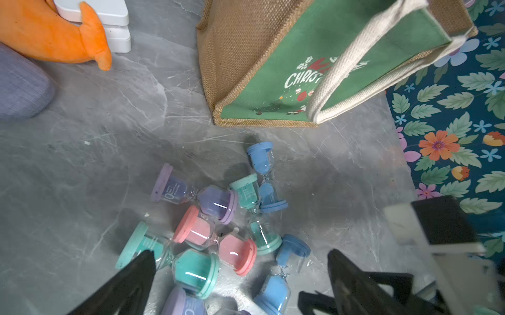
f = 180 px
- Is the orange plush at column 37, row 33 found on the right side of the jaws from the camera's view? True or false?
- False
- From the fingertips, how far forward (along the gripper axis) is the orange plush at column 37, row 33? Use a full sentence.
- The gripper's remaining advance to be level with the orange plush at column 37, row 33 is 14.1 cm.
